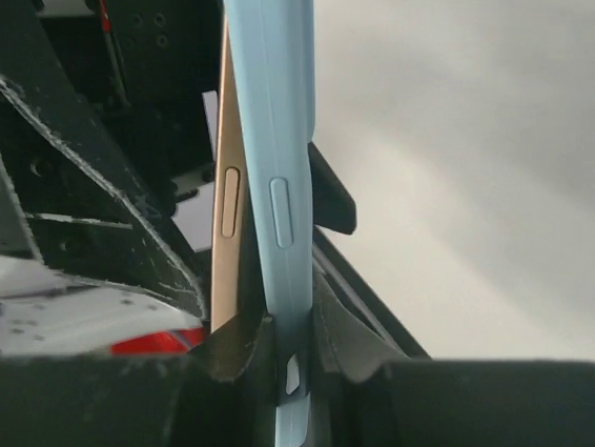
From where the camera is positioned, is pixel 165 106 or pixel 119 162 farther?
pixel 165 106

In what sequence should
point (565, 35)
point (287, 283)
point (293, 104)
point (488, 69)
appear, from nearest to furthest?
point (293, 104) → point (287, 283) → point (565, 35) → point (488, 69)

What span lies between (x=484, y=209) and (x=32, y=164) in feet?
0.938

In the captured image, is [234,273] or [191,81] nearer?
[234,273]

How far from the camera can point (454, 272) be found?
0.331 meters

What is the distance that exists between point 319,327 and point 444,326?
0.919 feet

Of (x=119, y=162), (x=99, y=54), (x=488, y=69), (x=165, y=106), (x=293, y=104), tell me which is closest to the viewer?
(x=293, y=104)

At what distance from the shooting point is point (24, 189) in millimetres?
137

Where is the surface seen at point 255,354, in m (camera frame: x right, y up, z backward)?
(-0.008, -0.025, -0.076)

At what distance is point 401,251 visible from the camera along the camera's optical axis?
0.383 m

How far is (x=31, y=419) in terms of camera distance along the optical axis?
0.031 m

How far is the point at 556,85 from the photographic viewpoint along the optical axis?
26.1 centimetres

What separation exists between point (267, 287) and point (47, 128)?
0.079 m

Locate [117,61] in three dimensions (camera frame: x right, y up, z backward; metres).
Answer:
(-0.070, 0.063, -0.160)

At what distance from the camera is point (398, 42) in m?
0.381

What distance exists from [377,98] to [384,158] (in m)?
0.060

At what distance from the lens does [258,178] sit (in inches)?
3.26

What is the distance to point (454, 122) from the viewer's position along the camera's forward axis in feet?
1.079

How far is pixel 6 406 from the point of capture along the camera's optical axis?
3.2 cm

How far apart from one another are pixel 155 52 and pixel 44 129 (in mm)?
68

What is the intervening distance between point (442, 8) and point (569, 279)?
9.16 inches

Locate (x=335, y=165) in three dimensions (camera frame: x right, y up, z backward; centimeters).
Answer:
(4.4, 6.6, -47.0)

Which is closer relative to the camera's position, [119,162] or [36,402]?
[36,402]
